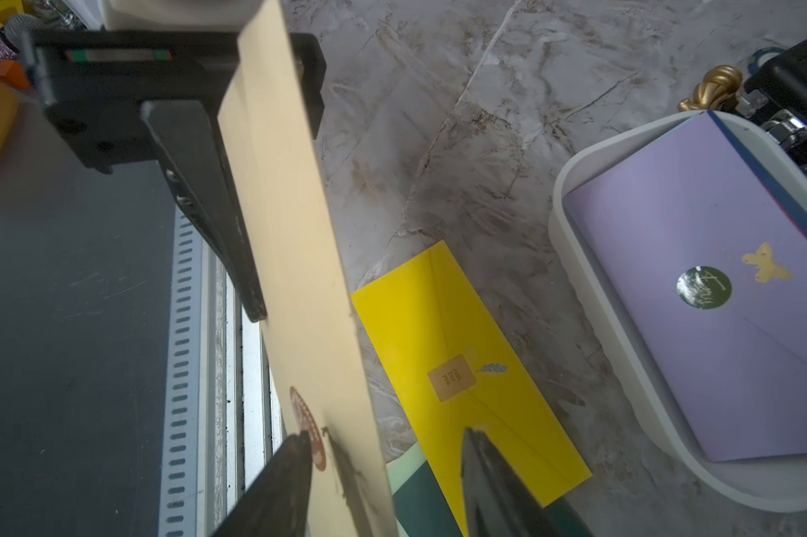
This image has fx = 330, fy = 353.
(1) How far forward until the jaws are level with the lilac envelope? A rough figure will do.
Solution: Approx. 11 cm.
(2) side-to-side offset of the lilac envelope from fingertips
A rough figure will do.
Solution: My estimate is 25 cm to the right.
